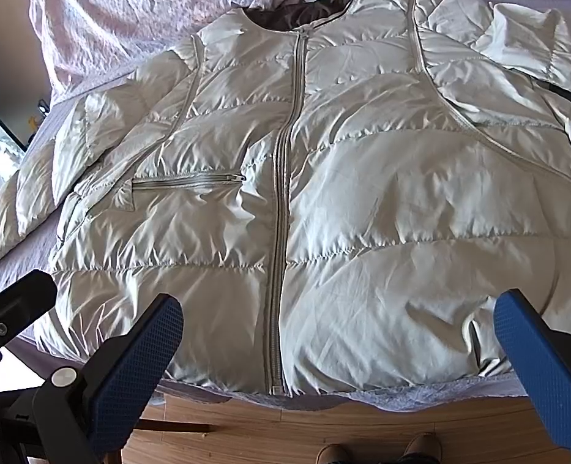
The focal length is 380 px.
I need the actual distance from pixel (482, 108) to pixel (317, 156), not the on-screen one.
around 15.0 centimetres
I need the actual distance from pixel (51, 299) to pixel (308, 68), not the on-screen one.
around 37.8 centimetres
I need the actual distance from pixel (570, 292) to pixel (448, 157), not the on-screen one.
around 13.6 centimetres
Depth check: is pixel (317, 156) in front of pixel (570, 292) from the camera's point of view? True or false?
false
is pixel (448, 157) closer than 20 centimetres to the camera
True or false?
false
